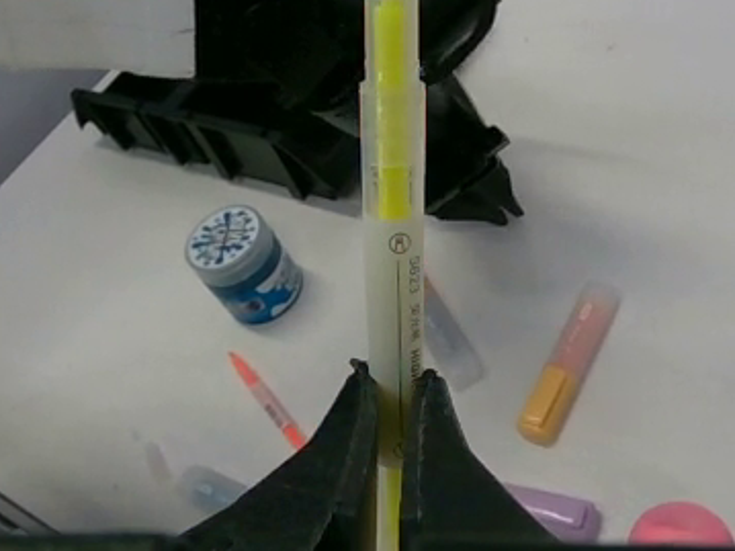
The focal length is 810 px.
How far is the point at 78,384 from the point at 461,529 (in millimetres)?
639

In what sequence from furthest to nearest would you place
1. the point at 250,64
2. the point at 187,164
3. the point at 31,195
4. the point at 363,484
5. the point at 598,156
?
the point at 31,195 > the point at 187,164 > the point at 598,156 > the point at 250,64 > the point at 363,484

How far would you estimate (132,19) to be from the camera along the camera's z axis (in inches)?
15.14

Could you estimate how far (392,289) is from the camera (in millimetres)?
134

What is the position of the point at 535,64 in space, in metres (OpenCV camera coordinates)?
(0.149, -0.186, 0.704)

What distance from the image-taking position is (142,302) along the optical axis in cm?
69.9

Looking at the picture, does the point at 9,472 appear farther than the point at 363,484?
Yes

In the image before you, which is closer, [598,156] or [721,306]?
[721,306]

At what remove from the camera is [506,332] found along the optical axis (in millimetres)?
545

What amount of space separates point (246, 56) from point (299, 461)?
33.6 centimetres

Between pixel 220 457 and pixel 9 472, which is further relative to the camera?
pixel 9 472

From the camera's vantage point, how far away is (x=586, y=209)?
1.914 feet

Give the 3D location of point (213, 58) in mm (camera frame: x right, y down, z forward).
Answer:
(-75, -106, 402)

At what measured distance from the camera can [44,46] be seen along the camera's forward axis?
384 millimetres

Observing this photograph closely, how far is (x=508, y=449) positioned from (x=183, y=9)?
30.9 centimetres

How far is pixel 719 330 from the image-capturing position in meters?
0.49

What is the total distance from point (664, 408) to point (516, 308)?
12.6cm

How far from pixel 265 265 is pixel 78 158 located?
37.5 centimetres

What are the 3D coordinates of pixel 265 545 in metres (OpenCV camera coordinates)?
(-0.009, 0.025, 0.073)

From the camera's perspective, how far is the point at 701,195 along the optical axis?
55.3 cm

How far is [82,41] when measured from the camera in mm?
387

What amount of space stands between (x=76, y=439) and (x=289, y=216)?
0.24m

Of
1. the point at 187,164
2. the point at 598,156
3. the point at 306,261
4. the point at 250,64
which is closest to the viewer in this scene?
the point at 250,64
